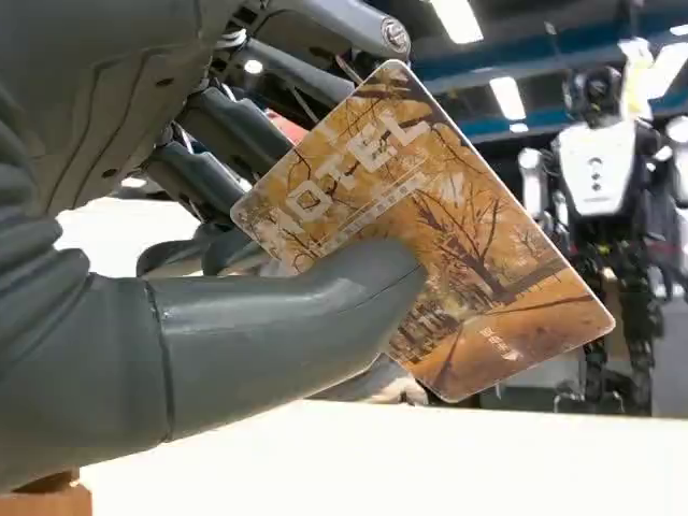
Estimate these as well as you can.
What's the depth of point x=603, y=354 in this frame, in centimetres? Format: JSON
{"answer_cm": 185.2}
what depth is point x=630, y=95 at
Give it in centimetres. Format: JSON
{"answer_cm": 166.3}
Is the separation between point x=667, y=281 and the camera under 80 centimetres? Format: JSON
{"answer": false}
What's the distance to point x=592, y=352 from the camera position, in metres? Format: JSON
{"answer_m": 1.862}
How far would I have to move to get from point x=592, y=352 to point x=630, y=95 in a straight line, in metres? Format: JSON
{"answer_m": 1.024}
